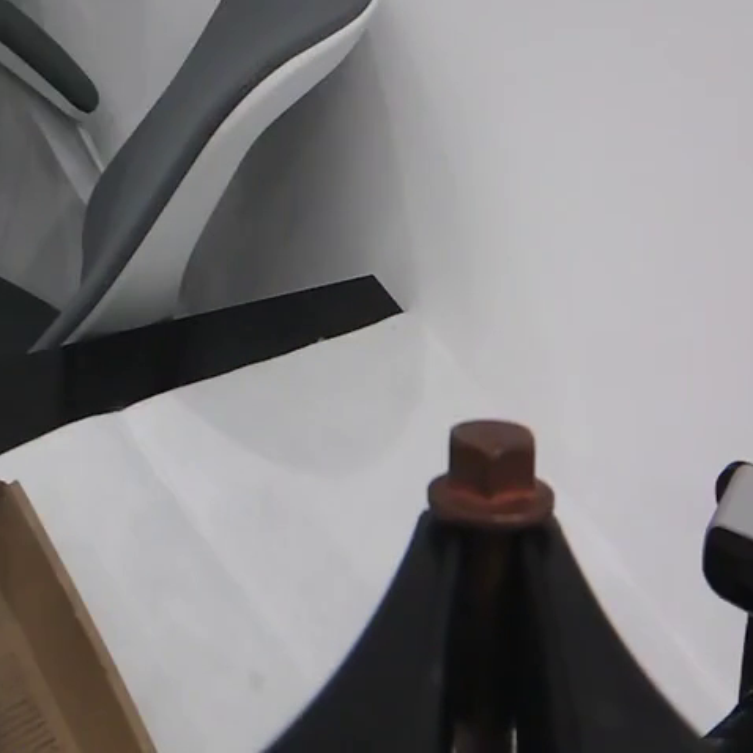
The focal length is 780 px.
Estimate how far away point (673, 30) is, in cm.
49.9
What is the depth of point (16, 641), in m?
0.33
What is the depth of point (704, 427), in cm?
54.4
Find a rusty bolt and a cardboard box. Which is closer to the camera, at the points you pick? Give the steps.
Rusty bolt: at (490, 489), depth ≈ 10.3 cm
Cardboard box: at (49, 690), depth ≈ 32.1 cm
Comparison: 10.3 < 32.1
Closer: rusty bolt
